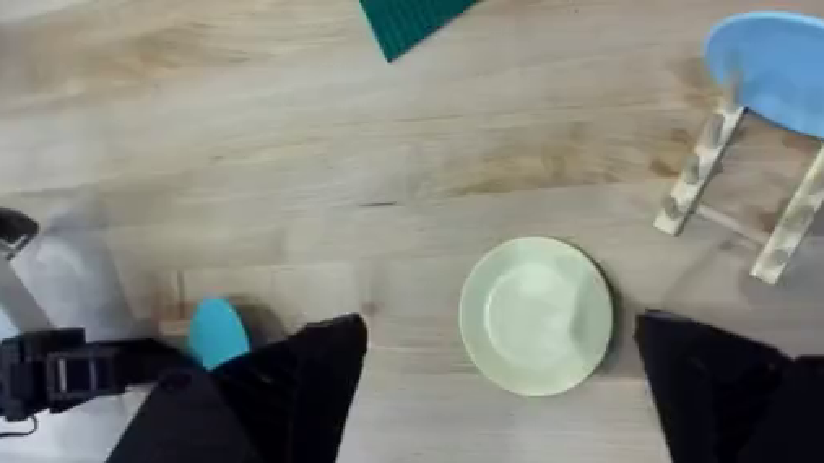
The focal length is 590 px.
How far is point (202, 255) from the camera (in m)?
0.543
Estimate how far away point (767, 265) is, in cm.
37.0
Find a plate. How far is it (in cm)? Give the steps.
Location: (533, 294)
Edge pixels: (536, 237), (536, 395)
Size in pixels = 395 - 237 = 158 px
Physical size: about 11.3 cm
Distance = focal length * physical size / size in pixels = 590 * 11.3 / 158 = 42.2 cm
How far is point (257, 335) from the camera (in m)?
0.521
